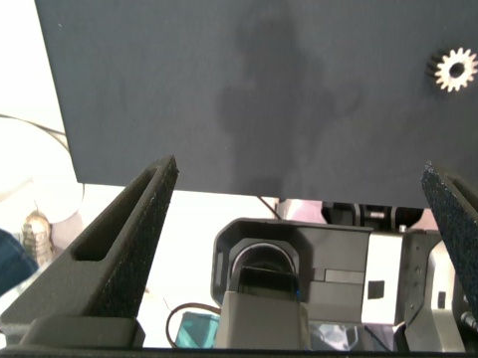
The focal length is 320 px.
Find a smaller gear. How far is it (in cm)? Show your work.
Location: (455, 70)
Opposite edges: (450, 51), (462, 86)
Size in the image = √((462 - 450)² + (86 - 51)²) = 37 px
Real size ≈ 3.8 cm
Distance = focal length · real size / size in the image = 320 · 3.8 / 37 = 32.9 cm
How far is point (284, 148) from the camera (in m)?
0.387
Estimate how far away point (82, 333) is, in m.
0.061
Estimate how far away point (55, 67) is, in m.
0.346
